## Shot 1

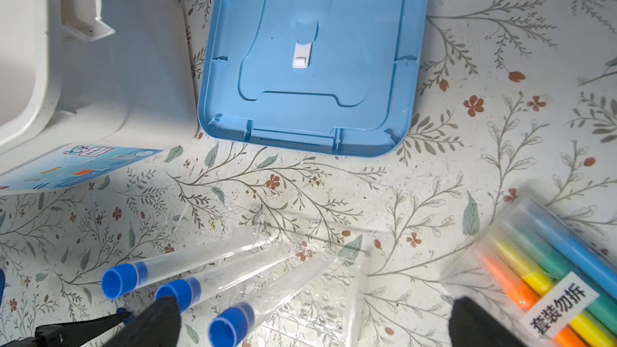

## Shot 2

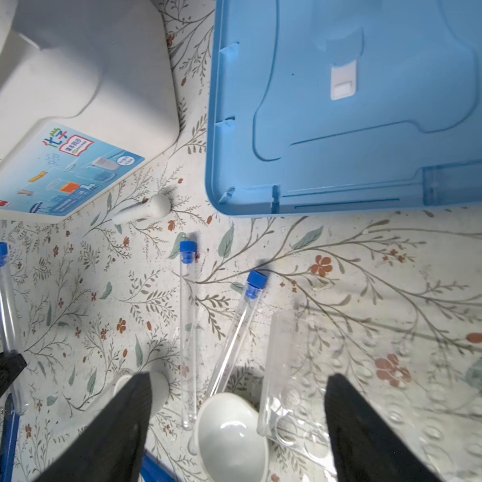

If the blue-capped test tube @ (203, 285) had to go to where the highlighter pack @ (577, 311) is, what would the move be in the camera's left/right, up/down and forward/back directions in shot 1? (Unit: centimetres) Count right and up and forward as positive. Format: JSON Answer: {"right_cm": 24.5, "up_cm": -3.4, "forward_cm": 3.8}
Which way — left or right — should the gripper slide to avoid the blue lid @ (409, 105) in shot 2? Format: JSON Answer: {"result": "left"}
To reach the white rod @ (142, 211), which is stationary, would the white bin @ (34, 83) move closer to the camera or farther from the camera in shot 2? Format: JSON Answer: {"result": "farther"}
